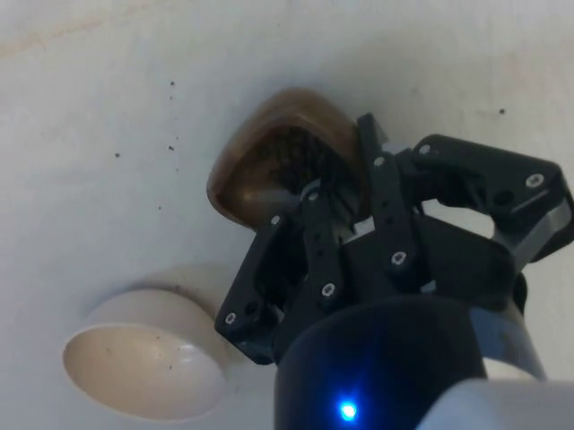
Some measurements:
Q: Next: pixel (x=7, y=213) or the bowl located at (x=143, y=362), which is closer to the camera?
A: pixel (x=7, y=213)
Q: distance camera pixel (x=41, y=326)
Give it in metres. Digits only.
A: 0.460
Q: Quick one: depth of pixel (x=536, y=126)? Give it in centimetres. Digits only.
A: 29.3
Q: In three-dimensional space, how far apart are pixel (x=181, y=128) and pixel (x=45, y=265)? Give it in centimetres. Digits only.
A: 17.3
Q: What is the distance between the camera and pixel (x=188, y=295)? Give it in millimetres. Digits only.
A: 414
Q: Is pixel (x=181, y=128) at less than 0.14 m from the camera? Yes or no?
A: No
